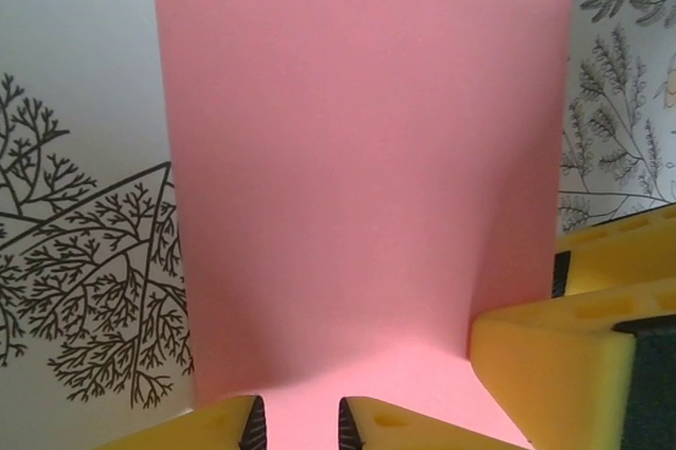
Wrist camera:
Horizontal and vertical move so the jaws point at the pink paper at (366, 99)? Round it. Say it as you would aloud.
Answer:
right by one centimetre, up by five centimetres
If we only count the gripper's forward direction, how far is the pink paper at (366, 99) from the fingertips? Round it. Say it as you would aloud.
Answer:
four centimetres
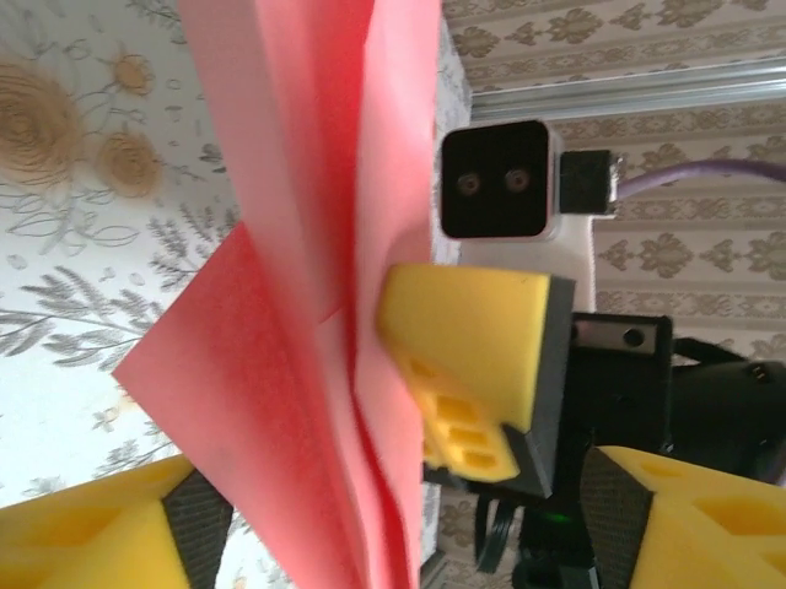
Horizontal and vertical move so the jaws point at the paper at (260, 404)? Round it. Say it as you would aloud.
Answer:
left by three centimetres, up by two centimetres
